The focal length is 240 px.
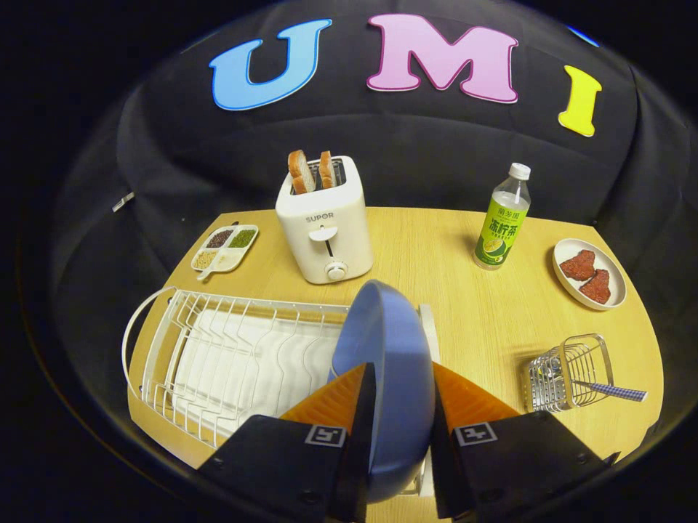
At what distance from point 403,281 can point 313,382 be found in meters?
0.23

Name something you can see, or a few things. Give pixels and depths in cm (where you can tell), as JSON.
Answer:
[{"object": "wooden table", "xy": [438, 248], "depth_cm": 42.4}, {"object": "blue plate", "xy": [387, 349]}, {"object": "small wire basket", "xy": [569, 370]}, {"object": "blue checked handle", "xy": [609, 391]}, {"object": "green-labelled bottle", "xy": [502, 218], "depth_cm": 28.4}, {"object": "white wire dish rack", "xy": [220, 356]}]

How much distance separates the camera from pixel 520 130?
367mm

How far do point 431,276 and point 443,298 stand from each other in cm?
5.3

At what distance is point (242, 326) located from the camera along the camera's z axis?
0.34 metres

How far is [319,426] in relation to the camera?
67 mm

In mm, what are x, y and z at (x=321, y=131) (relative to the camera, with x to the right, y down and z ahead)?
(-78, -329, 453)

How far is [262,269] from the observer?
44.4 cm

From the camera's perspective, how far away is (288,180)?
1.161 ft

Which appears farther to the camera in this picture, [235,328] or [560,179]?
[560,179]

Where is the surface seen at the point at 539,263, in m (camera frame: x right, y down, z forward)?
(0.363, 0.000, 0.352)

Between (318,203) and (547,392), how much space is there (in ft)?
1.30

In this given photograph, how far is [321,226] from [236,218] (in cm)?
44.2

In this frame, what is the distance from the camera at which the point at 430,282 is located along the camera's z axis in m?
0.37

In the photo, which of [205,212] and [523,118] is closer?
[523,118]

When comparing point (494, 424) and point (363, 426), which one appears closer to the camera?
point (494, 424)

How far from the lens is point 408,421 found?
0.235 ft

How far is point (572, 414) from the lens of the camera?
0.14 m
